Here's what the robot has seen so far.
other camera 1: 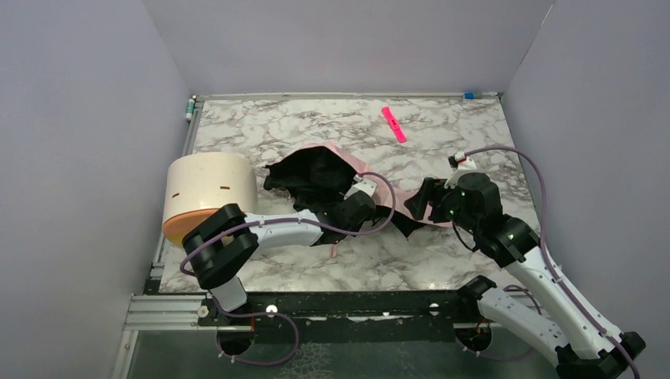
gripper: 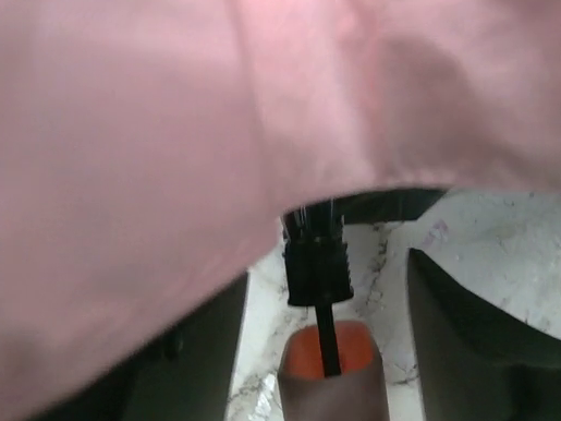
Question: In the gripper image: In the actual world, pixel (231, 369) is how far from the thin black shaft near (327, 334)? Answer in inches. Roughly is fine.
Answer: 1 in

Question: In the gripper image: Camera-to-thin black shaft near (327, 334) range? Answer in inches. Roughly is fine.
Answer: 5 in

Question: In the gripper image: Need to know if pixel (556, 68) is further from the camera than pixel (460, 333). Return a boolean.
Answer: true

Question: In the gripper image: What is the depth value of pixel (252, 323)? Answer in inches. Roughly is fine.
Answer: 8 in

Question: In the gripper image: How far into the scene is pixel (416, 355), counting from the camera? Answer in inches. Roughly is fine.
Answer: 5 in

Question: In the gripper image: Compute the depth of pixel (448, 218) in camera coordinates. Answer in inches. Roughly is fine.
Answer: 7 in

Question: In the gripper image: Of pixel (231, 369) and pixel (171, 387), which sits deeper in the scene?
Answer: pixel (231, 369)

